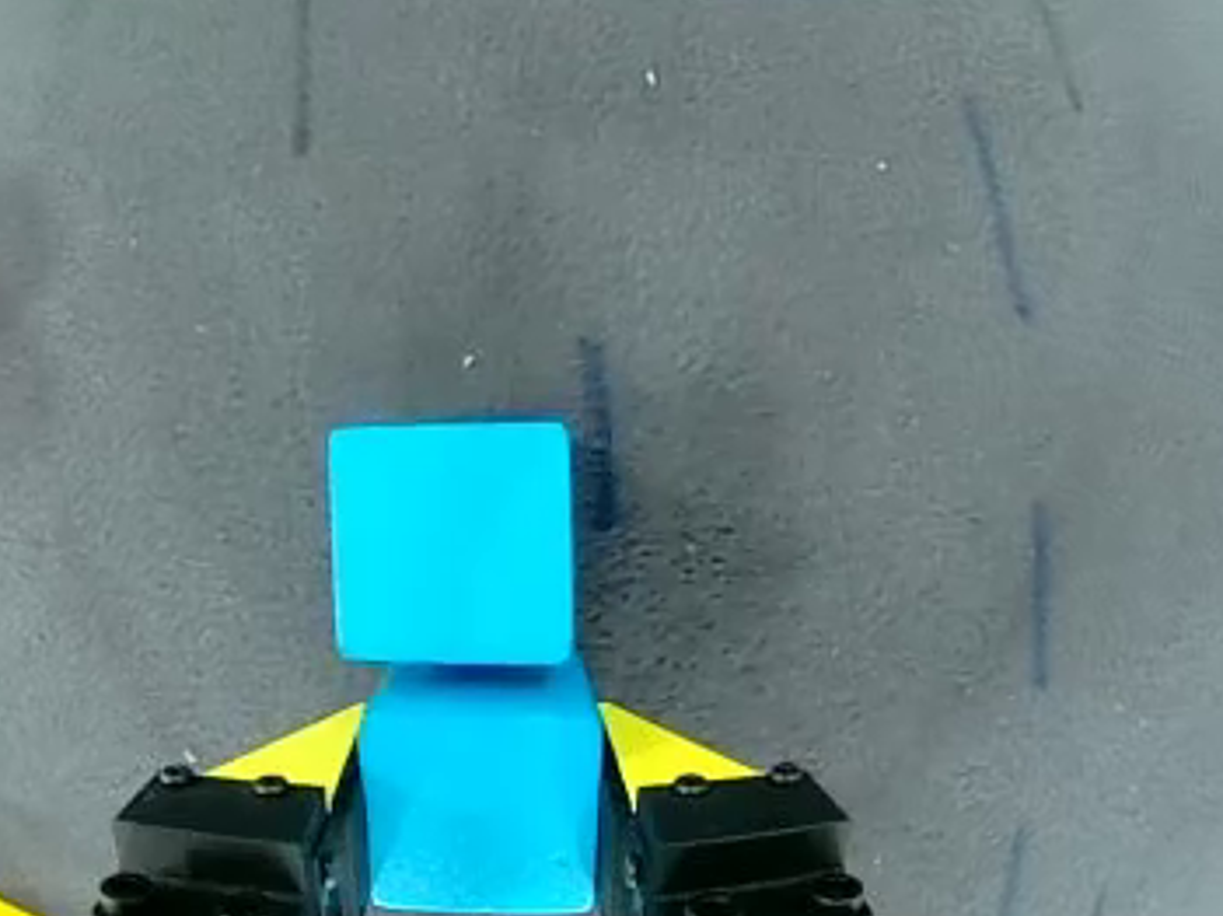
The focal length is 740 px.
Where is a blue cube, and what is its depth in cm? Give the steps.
Pixel: (452, 515)
Edge pixels: (448, 423), (455, 661)
Span in the image = sqrt((455 - 448)^2 + (661 - 423)^2) = 238 px
Actual span ≈ 2.9 cm
Depth = focal length * actual span / span in the image = 740 * 2.9 / 238 = 9.0 cm
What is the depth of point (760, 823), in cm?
6.6
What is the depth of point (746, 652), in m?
0.115
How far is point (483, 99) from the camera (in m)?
0.120
